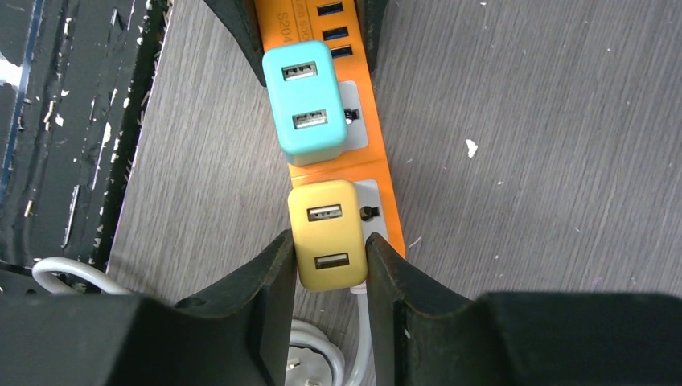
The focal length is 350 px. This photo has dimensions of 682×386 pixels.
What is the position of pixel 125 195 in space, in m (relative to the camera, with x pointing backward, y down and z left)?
(-0.207, -0.001, 0.127)

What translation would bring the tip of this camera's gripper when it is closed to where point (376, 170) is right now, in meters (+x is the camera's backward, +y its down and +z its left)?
(-0.021, -0.031, -0.023)

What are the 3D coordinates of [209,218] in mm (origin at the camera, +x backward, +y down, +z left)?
(-207, 13, 76)

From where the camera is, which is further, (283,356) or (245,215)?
(245,215)

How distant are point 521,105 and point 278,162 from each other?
0.480 ft

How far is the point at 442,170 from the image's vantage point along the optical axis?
0.674ft

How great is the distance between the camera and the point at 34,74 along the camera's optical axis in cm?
20.0

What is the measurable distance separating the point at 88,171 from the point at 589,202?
301 millimetres

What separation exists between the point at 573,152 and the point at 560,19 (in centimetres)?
7.7

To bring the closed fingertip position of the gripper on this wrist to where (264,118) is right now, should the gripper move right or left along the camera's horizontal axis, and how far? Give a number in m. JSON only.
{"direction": "left", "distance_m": 0.039}

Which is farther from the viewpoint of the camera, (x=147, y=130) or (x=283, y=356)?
(x=147, y=130)

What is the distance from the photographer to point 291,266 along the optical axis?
5.15 inches

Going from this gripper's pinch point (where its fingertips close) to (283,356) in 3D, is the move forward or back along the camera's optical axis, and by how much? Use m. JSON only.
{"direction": "back", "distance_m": 0.035}

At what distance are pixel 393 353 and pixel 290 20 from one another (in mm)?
156

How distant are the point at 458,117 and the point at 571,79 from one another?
70 mm

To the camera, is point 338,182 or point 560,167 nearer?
point 338,182

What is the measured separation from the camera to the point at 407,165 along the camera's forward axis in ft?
0.673

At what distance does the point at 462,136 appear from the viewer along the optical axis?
20.4cm

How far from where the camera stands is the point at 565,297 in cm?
3.3

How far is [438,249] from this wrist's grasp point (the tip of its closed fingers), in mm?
89

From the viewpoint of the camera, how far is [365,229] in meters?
0.167

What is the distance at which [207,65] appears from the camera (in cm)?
20.1

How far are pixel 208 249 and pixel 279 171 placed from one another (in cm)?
6.4

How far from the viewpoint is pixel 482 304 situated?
0.122ft

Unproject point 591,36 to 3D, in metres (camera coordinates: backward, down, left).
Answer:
(-0.200, -0.093, -0.148)
